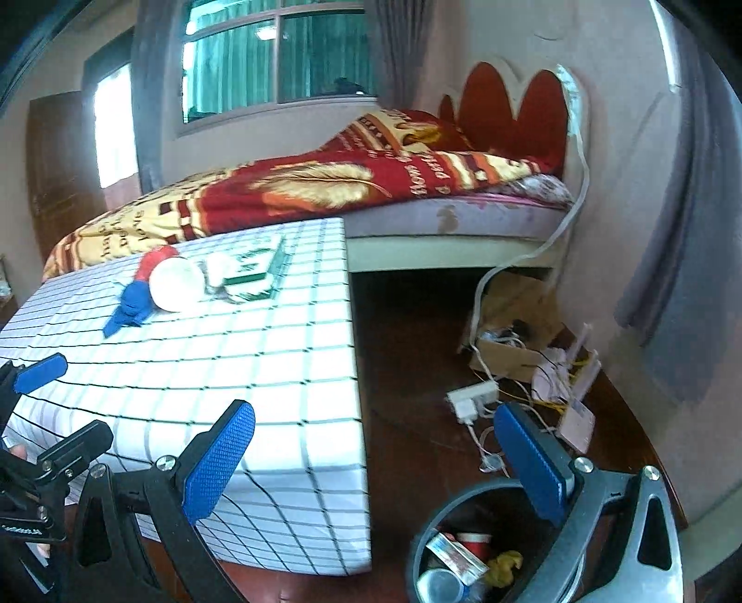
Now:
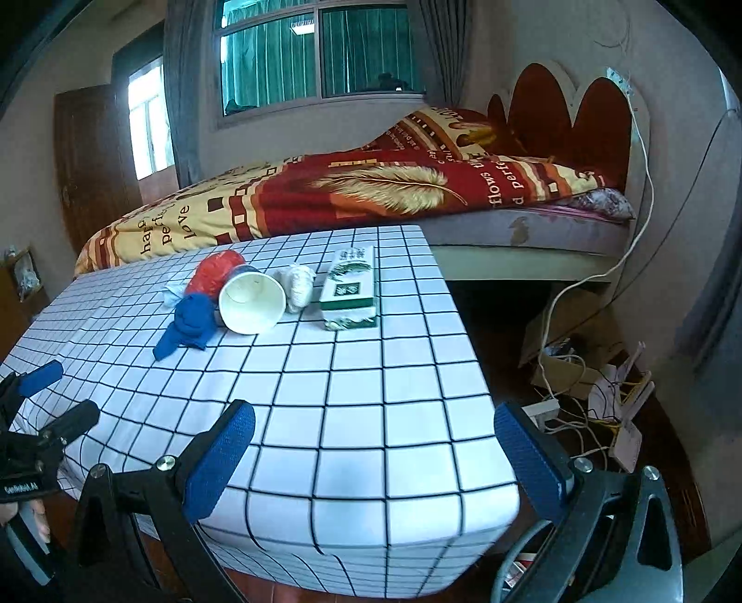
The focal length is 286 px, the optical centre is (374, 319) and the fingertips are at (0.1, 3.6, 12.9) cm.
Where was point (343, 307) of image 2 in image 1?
[242, 282]
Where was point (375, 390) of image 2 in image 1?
[256, 344]
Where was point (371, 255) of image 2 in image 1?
[277, 242]
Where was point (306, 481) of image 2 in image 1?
[189, 411]
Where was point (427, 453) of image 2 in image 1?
[283, 390]
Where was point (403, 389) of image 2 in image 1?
[278, 343]
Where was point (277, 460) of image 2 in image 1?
[173, 398]
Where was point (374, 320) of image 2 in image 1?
[270, 293]
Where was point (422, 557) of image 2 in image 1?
[307, 507]
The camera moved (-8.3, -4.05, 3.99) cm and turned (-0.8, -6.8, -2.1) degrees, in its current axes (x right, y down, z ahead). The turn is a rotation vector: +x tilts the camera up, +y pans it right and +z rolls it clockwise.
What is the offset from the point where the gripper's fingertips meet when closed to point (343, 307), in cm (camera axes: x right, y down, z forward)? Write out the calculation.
Same point in image 1: (242, 282)
Lens distortion: too large to triangulate
Depth ≈ 27.7 cm
Right of the camera = (x − centre x) × depth / focal length = (343 − 374) × 27.7 / 286 = -3.0 cm
Down from the camera = (y − centre y) × depth / focal length = (307 − 319) × 27.7 / 286 = -1.2 cm
From the fingertips = (right, down, depth) − fingertips = (-3.0, -1.2, 27.7) − (0.1, 3.6, 12.9) = (-3.1, -4.8, 14.8) cm
Between the fingers? no
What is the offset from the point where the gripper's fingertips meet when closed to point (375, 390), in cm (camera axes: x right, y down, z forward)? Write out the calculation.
Same point in image 1: (256, 344)
Lens distortion: too large to triangulate
Depth ≈ 22.5 cm
Right of the camera = (x − centre x) × depth / focal length = (375 − 374) × 22.5 / 286 = 0.1 cm
Down from the camera = (y − centre y) × depth / focal length = (390 − 319) × 22.5 / 286 = 5.6 cm
From the fingertips = (right, down, depth) − fingertips = (0.1, 5.6, 22.5) − (0.1, 3.6, 12.9) = (0.0, 2.0, 9.6) cm
Between the fingers? no
